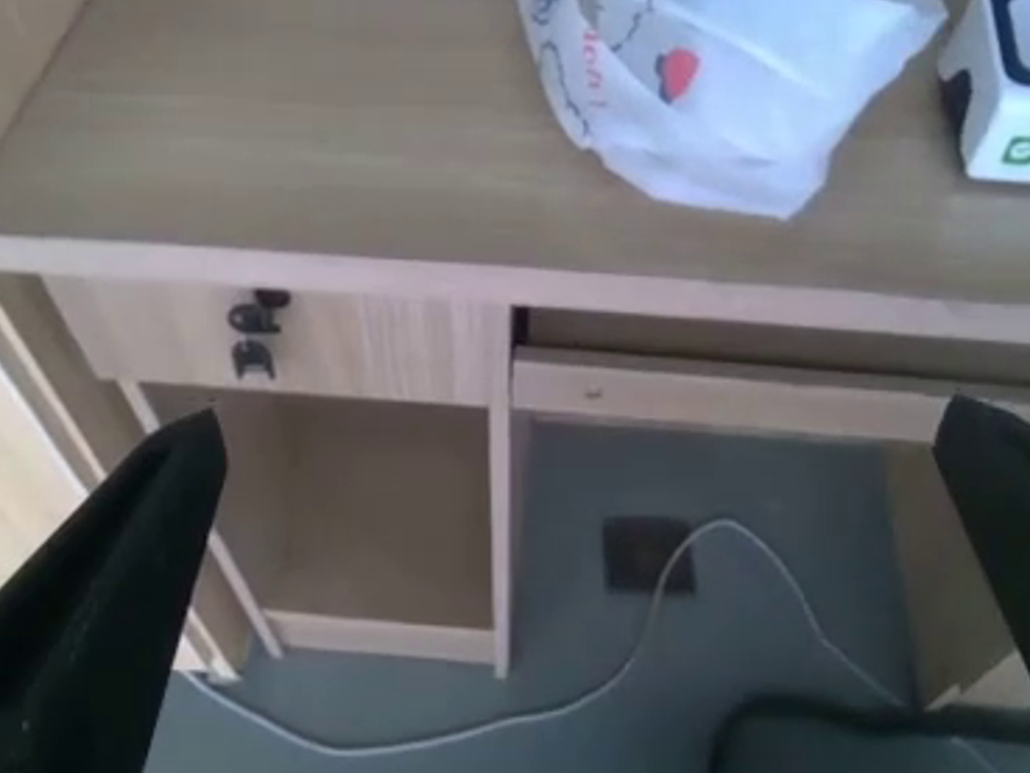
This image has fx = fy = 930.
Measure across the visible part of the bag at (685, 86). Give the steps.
Physical span ≈ 18.1 cm
Opposite edges: (542, 86), (883, 86)
Span in pixels = 883 - 542 = 341 px
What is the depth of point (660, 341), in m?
0.582
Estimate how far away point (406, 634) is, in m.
1.021
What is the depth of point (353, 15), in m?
0.619
